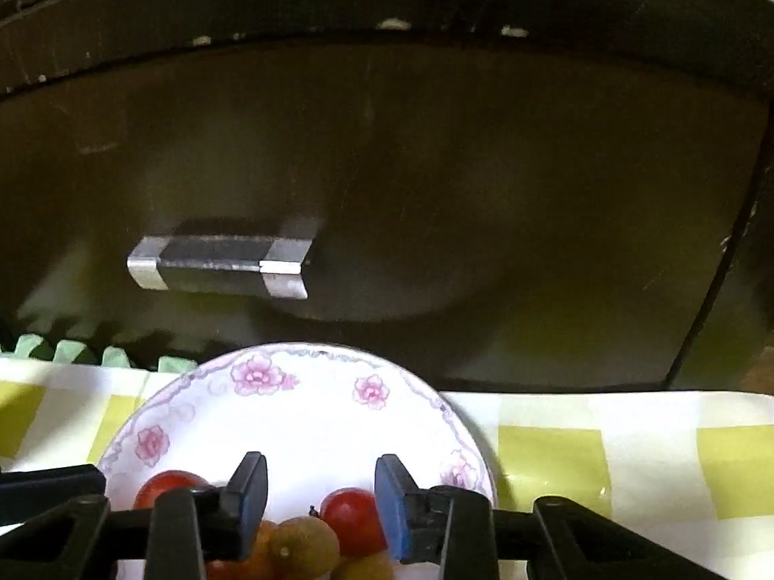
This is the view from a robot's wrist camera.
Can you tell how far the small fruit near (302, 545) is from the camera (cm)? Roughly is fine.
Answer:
About 18 cm from the camera.
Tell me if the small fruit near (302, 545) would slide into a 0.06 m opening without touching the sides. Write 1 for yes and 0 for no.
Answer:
1
